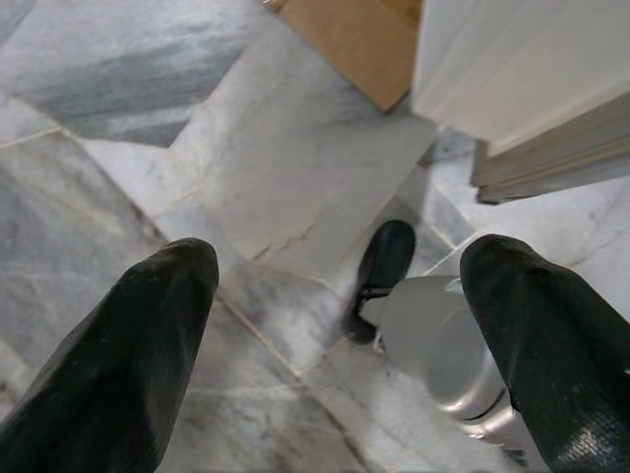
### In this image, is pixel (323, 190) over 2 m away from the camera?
Nope

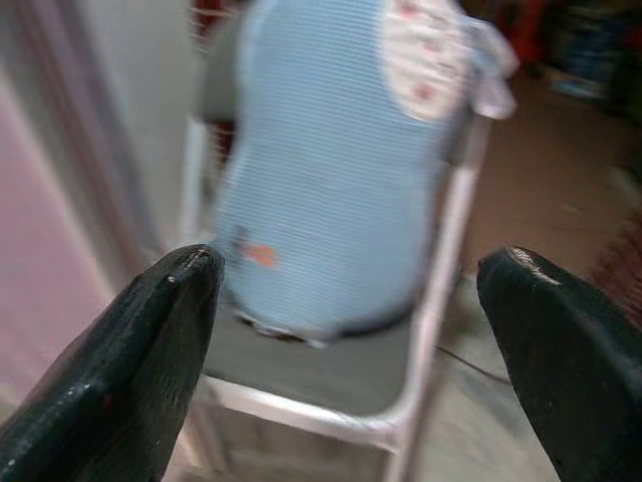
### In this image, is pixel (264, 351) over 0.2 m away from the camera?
Yep

